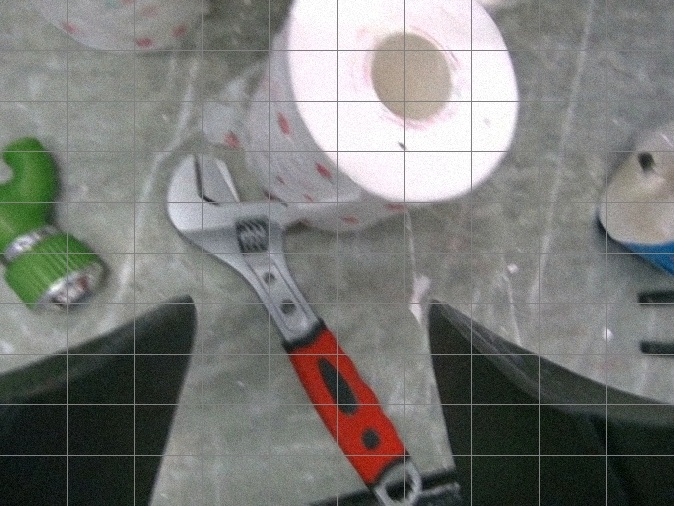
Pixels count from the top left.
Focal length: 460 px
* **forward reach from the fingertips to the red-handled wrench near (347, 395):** 1.1 inches
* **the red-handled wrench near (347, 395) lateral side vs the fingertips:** right
